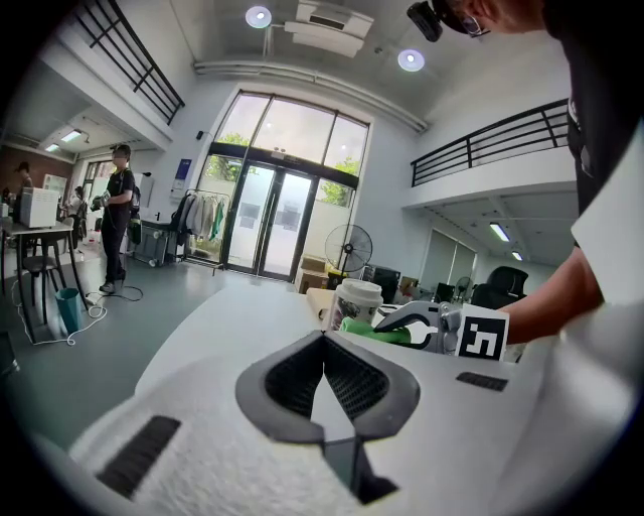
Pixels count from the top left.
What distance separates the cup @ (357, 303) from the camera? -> 0.24 m.
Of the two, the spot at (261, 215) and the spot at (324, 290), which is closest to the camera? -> The spot at (324, 290).
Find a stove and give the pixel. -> I'd need a view that shows the stove, and this one doesn't.
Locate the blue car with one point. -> I'd need a view that shows the blue car, and this one doesn't.
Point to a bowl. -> This photo doesn't show any bowl.
